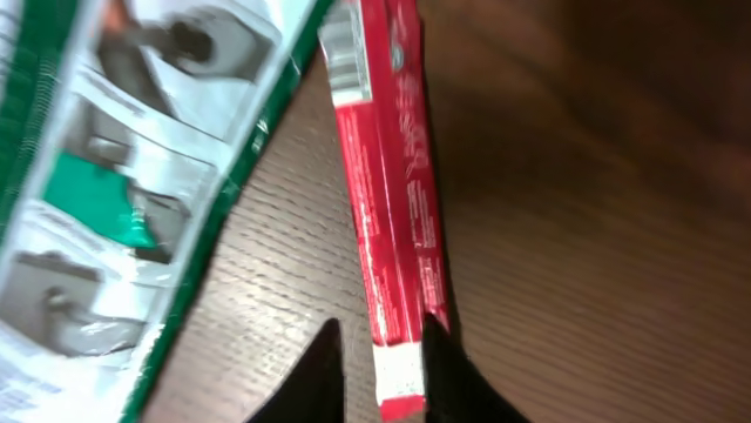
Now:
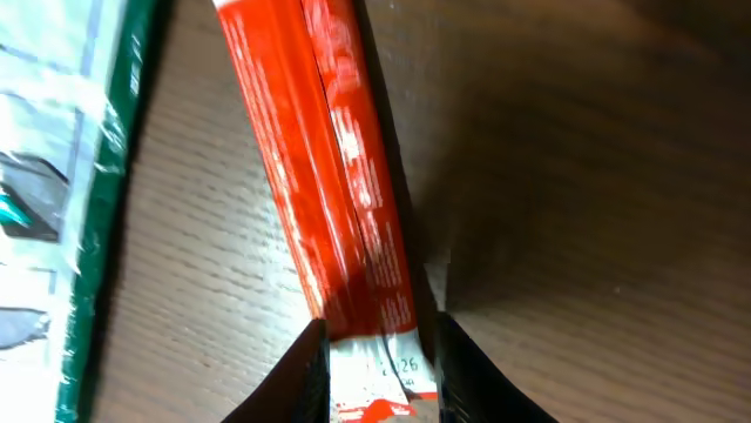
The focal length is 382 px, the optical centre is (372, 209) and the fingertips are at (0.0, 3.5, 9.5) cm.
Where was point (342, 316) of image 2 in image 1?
[397, 327]
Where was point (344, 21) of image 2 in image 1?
[422, 126]
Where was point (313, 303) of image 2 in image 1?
[377, 317]
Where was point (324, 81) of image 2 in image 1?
[406, 162]
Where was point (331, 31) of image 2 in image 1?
[414, 131]
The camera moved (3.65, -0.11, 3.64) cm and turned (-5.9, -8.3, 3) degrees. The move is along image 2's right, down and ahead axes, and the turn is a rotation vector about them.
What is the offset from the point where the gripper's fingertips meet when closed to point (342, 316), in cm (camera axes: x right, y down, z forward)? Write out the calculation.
Match in image 1: (397, 327)
Lens distortion: small
With the camera's turn undone = (397, 327) rotated by (5.9, 8.3, -3) degrees = (457, 284)
Parallax in x = 457 − 342 = 115 px
Pixels from centre = 457 − 372 = 85 px
Depth = (focal length × move right − pixels from centre × move ahead) ÷ parallax = (382 × 3.65 − 85 × 3.64) ÷ 115 = (1394.3 − 309.4) ÷ 115 = 1084.9 ÷ 115 = 9.4 cm
Right of the camera = (x − centre x) × depth ÷ focal length = (342 − 372) × 9.4 ÷ 382 = -0.7 cm
Down from the camera = (y − centre y) × depth ÷ focal length = (316 − 209) × 9.4 ÷ 382 = 2.6 cm
From the fingertips = (right, down, depth) − fingertips = (-0.7, 2.6, 9.4) − (0.0, 3.5, 9.5) = (-0.7, -0.9, -0.1) cm
Would the fingertips close on that exact spot? yes
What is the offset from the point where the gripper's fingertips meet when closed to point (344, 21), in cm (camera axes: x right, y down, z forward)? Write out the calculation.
Match in image 1: (422, 126)
Lens distortion: small
With the camera's turn undone = (422, 126) rotated by (5.9, 8.3, -3) degrees = (476, 76)
Parallax in x = 476 − 344 = 132 px
Pixels from centre = 476 − 372 = 104 px
Depth = (focal length × move right − pixels from centre × move ahead) ÷ parallax = (382 × 3.65 − 104 × 3.64) ÷ 132 = (1394.3 − 378.56) ÷ 132 = 1015.74 ÷ 132 = 7.7 cm
Right of the camera = (x − centre x) × depth ÷ focal length = (344 − 372) × 7.7 ÷ 382 = -0.6 cm
Down from the camera = (y − centre y) × depth ÷ focal length = (21 − 209) × 7.7 ÷ 382 = -3.8 cm
From the fingertips = (right, down, depth) − fingertips = (-0.6, -3.8, 7.7) − (0.0, 3.5, 9.5) = (-0.6, -7.3, -1.8) cm
Would the fingertips close on that exact spot? no
